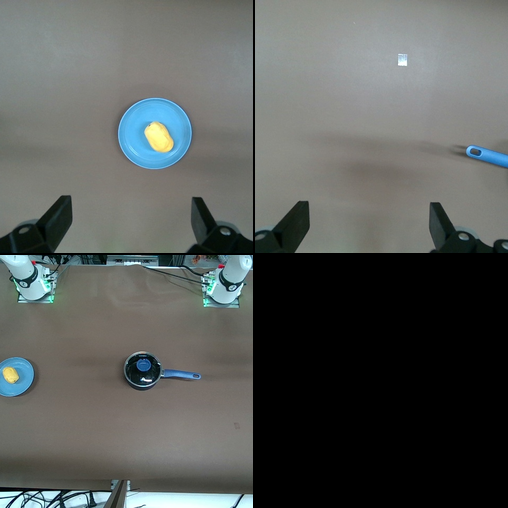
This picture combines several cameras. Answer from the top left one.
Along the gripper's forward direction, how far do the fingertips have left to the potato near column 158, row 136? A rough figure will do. Approx. 36 centimetres.
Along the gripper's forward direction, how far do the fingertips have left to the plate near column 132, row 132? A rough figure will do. Approx. 40 centimetres.
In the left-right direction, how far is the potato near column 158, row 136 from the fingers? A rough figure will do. 4 centimetres right to line up with the potato near column 158, row 136.
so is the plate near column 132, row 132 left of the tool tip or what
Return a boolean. true
